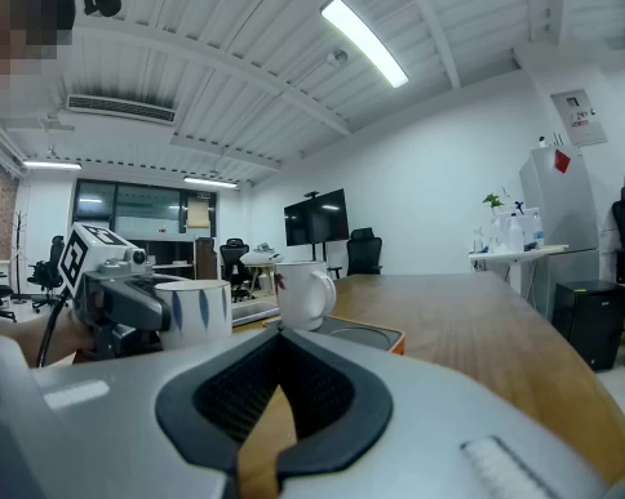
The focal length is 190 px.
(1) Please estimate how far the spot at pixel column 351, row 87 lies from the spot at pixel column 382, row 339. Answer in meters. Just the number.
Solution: 2.940
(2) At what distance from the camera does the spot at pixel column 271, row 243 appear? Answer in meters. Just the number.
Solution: 4.210
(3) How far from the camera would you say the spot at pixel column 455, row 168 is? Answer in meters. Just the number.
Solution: 2.003
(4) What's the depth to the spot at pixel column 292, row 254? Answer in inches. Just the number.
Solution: 148.2
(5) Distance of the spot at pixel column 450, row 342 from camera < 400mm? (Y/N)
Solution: Y
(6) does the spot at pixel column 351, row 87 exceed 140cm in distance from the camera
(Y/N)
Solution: Y
